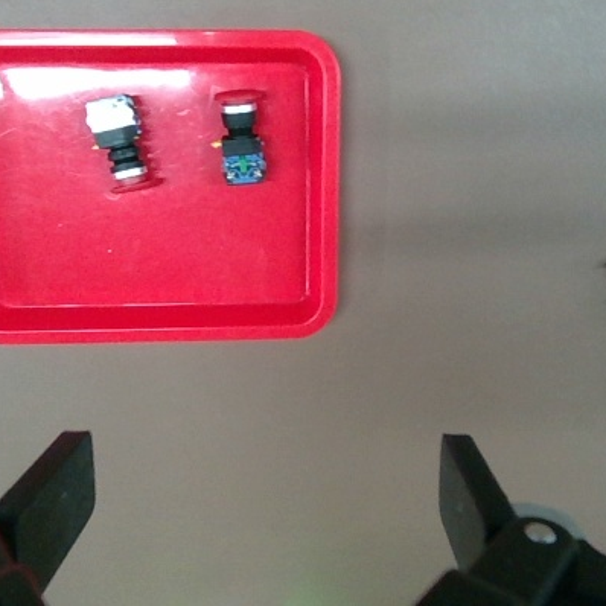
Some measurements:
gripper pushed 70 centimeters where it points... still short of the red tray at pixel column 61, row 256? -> no
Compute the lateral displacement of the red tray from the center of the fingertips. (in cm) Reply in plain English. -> Roughly 21.0 centimeters left for the red tray.
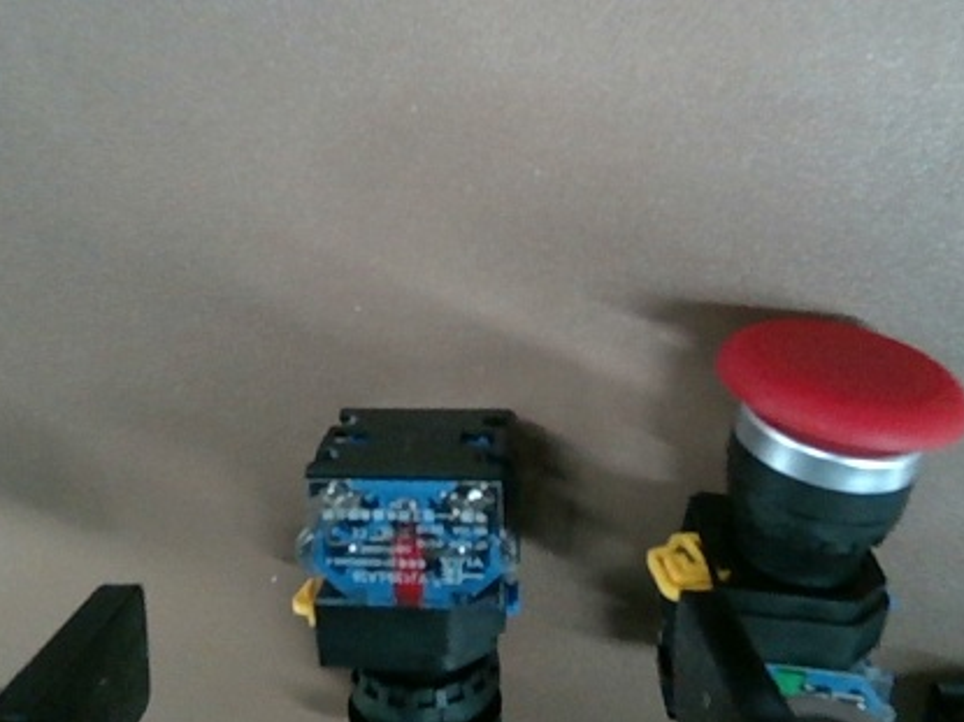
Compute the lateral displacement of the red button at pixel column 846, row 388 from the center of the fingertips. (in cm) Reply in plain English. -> Roughly 6.8 centimeters right for the red button at pixel column 846, row 388.
